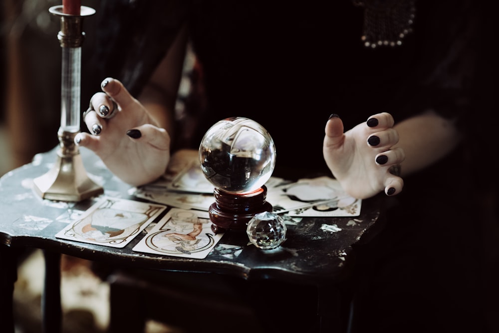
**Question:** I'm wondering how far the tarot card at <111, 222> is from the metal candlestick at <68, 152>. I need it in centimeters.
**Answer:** That's roughly 11.3 cm.

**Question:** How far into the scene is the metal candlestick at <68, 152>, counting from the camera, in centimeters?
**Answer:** 93.1 cm.

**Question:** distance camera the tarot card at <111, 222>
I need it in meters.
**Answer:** Depth: 0.873 m.

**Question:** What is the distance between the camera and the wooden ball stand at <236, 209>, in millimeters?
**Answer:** The depth is 849 mm.

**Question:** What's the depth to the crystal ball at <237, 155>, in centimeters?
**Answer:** It's about 81.1 cm away.

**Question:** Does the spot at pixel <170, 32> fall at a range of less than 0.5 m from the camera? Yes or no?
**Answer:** No

